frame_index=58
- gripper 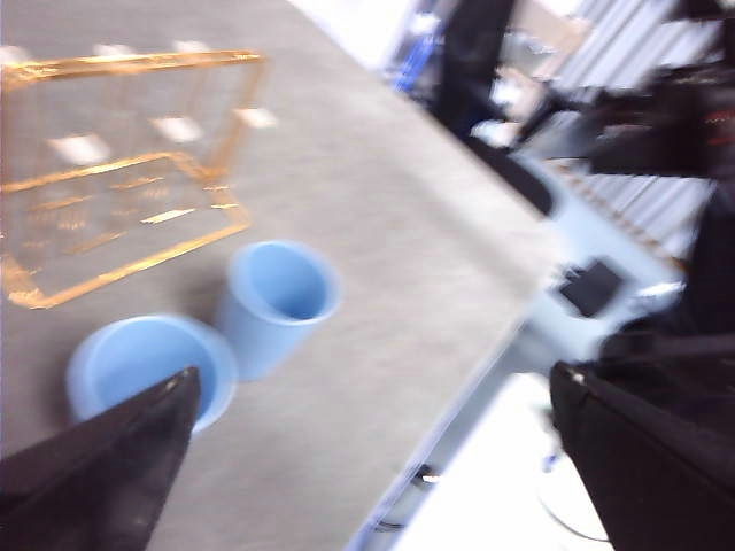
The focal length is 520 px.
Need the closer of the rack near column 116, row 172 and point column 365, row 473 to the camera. point column 365, row 473
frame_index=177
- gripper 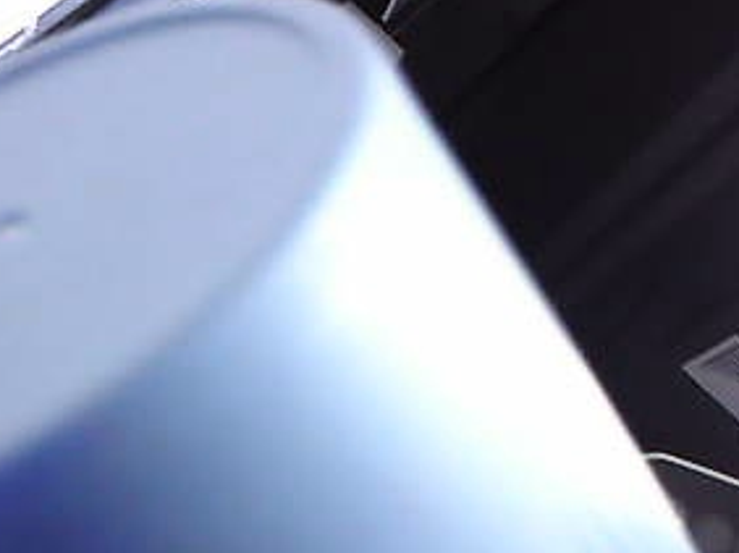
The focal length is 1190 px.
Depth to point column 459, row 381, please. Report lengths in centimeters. 7.6
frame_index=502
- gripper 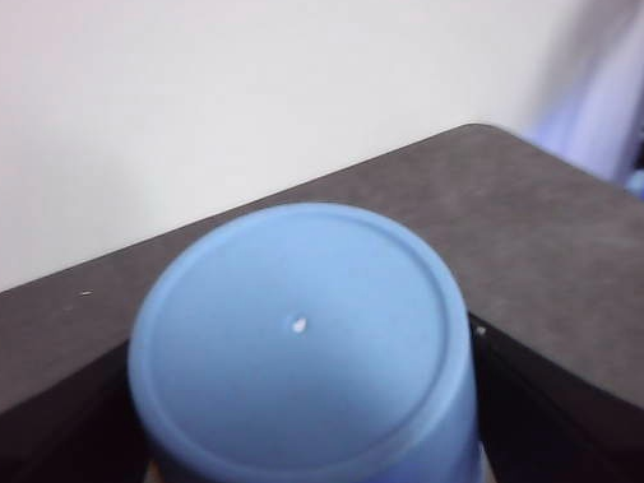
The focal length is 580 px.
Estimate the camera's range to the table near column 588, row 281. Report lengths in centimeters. 74.4
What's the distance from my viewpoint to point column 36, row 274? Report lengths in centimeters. 71.2
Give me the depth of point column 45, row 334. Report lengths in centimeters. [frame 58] 39.9
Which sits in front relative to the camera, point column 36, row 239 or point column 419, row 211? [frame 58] point column 36, row 239
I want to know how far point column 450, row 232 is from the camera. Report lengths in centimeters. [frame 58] 76.8
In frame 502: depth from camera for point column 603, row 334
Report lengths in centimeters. 67.4
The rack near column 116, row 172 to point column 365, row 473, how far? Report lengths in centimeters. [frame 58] 38.8
